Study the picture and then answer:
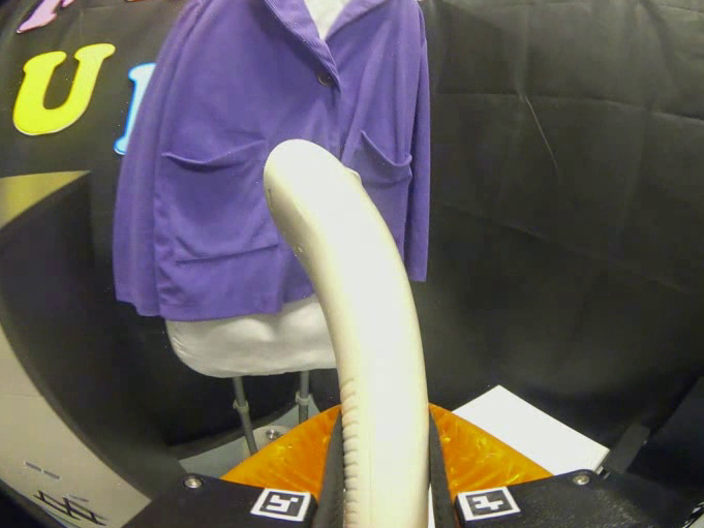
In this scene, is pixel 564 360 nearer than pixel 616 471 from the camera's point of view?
No

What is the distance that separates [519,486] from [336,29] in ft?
1.605

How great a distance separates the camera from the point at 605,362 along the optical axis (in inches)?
20.99

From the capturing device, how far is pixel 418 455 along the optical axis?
95mm

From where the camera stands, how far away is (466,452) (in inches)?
3.69

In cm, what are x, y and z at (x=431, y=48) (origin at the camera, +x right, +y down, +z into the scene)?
(23.1, -79.5, 84.9)

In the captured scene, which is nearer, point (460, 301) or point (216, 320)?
point (216, 320)

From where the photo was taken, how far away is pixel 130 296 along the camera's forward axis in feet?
1.179

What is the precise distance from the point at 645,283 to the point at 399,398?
0.649 m

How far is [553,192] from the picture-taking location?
2.031 ft

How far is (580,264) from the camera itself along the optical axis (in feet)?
1.912

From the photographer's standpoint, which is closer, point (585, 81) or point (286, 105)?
point (286, 105)

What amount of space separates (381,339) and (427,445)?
48mm

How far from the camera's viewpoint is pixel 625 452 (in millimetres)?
374

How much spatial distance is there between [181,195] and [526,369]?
0.792 meters

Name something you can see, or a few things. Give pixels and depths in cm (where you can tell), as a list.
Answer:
- pale dress form [252,339]: 40.8 cm
- garment steamer [360,334]
- purple jacket [252,148]: 35.0 cm

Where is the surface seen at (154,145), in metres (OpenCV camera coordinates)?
(-0.221, -0.147, 0.305)

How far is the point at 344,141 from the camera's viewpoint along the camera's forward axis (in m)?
0.384
